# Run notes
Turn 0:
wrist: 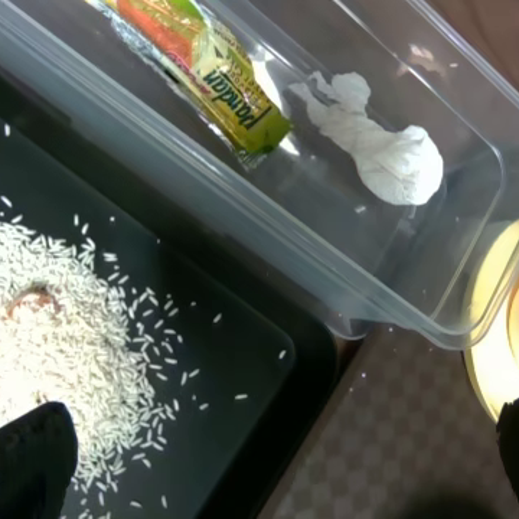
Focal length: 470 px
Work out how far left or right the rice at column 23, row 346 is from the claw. left by 13.2 cm
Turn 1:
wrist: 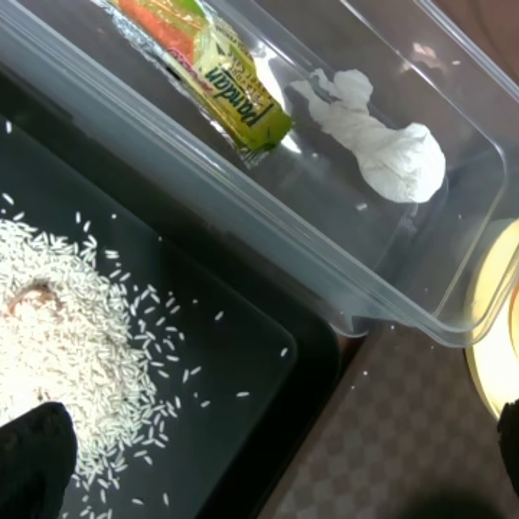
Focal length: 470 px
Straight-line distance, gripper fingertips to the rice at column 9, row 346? approx. 19.6 cm
